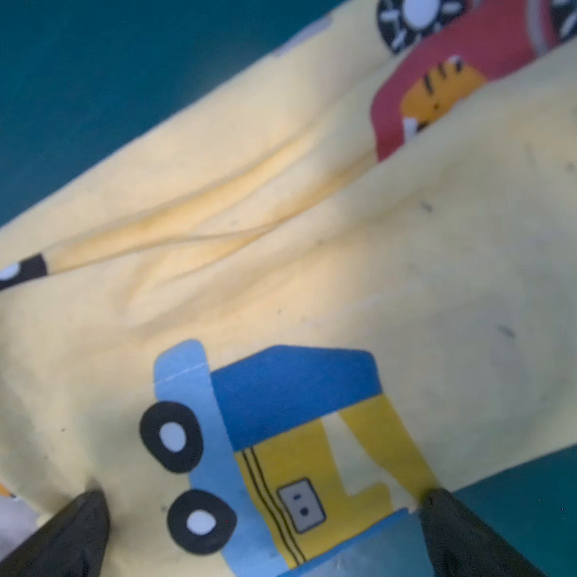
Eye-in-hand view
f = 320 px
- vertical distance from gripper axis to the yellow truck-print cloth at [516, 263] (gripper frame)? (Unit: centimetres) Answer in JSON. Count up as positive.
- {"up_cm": 6}
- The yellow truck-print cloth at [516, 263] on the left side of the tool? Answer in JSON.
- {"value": false}
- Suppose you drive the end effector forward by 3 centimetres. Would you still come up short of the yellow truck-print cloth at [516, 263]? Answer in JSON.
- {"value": false}
